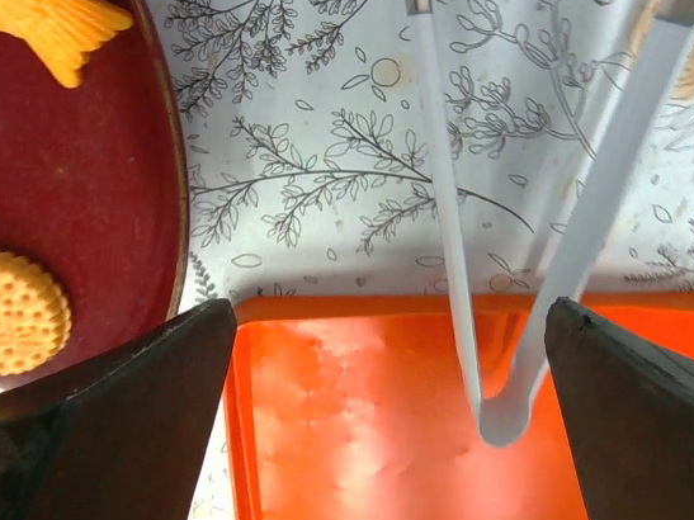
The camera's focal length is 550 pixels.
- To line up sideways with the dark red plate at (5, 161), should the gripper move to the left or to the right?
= left
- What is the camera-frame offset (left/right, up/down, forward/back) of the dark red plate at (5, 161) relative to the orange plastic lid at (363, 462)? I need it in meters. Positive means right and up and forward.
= -0.109, +0.125, -0.076
